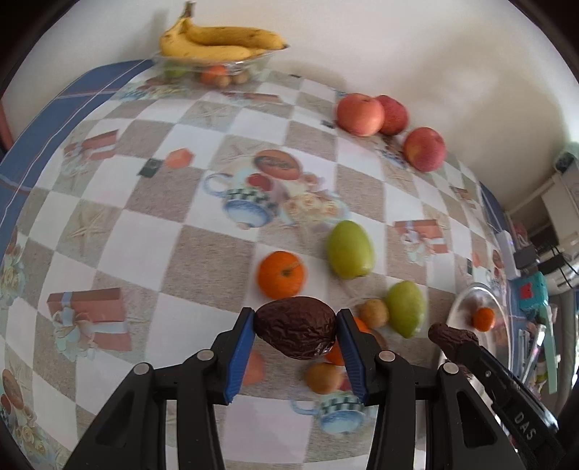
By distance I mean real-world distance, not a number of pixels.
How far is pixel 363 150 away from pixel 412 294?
0.690 feet

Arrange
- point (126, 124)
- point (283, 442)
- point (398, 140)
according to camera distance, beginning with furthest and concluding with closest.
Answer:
point (398, 140)
point (126, 124)
point (283, 442)

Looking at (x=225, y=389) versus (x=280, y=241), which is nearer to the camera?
(x=225, y=389)

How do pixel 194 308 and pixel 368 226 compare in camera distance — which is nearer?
pixel 194 308

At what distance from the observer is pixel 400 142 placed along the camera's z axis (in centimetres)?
34.5

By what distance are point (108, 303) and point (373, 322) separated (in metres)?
0.219

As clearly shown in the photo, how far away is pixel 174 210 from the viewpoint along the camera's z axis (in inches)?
6.86

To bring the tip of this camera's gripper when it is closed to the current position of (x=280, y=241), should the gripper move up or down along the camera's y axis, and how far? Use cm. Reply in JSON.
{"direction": "up", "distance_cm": 4.6}

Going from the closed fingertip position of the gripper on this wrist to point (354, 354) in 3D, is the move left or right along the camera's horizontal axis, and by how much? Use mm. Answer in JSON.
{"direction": "right", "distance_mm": 25}

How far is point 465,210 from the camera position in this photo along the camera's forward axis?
32.1 centimetres

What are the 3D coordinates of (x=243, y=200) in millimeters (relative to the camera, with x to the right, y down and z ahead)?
(-45, -50, 197)

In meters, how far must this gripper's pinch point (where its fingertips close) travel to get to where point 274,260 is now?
0.042

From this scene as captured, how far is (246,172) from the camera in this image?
0.684 ft

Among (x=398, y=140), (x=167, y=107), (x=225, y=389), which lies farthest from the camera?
(x=398, y=140)

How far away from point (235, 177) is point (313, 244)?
3.93 inches

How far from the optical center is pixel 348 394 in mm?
157

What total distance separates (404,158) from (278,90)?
242 mm

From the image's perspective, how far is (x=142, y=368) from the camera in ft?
0.197

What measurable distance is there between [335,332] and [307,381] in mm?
63

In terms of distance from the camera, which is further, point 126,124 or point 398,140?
point 398,140

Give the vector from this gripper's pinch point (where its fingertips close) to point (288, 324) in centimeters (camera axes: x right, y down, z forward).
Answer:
(-0.2, -0.1, -2.6)

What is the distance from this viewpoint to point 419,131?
28.0 cm

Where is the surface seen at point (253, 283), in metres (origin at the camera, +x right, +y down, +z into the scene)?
(-0.031, 0.023, 0.173)

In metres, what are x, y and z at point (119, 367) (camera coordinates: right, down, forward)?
(-0.131, 0.086, 0.114)

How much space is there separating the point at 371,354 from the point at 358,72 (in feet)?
1.547

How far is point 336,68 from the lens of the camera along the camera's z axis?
0.315 meters

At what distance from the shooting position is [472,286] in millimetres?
212
